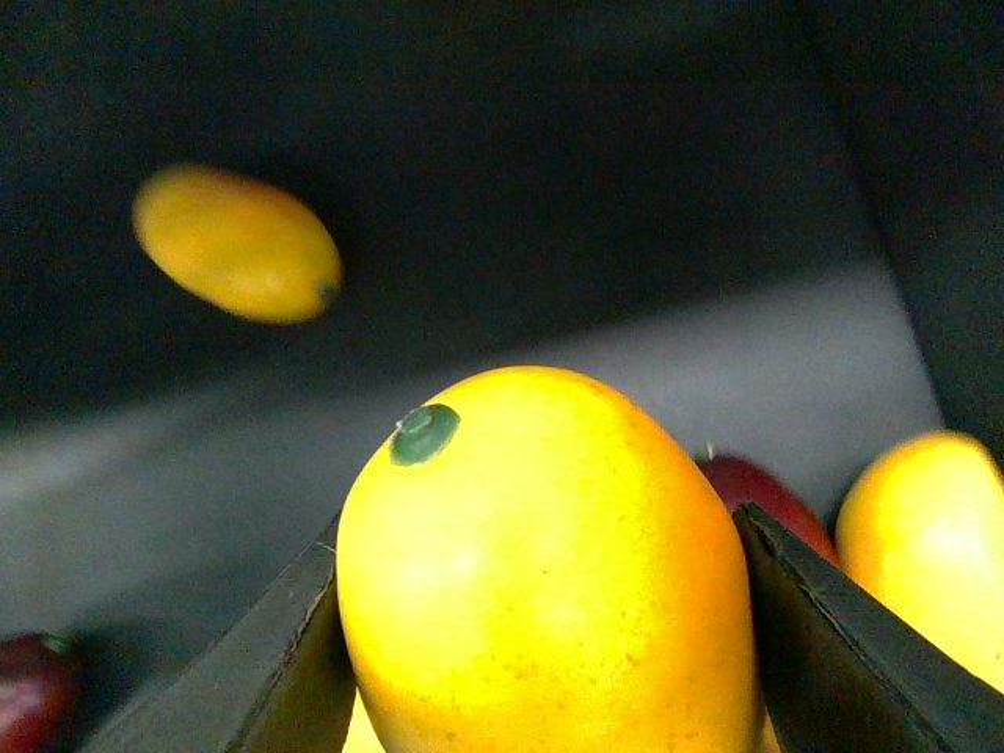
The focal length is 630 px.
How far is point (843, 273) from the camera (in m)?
0.260
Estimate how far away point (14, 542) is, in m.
0.344
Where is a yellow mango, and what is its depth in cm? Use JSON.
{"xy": [543, 573], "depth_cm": 6.9}
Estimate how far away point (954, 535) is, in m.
0.202
